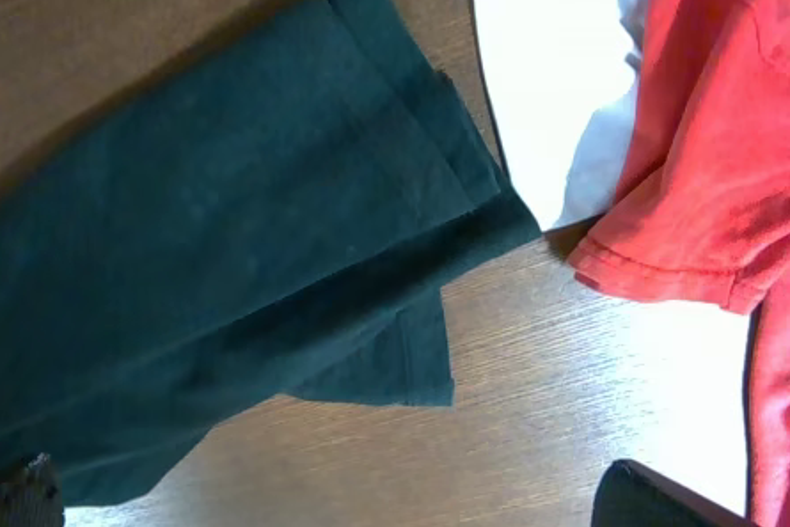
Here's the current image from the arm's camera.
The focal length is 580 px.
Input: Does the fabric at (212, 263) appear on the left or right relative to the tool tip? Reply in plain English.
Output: The fabric at (212, 263) is positioned to the gripper's left.
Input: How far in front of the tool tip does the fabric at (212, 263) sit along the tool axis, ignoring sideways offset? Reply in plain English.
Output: Looking down the gripper's axis, the fingertips are behind the fabric at (212, 263) by 0.199 metres.
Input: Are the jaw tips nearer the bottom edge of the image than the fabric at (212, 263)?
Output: Yes.
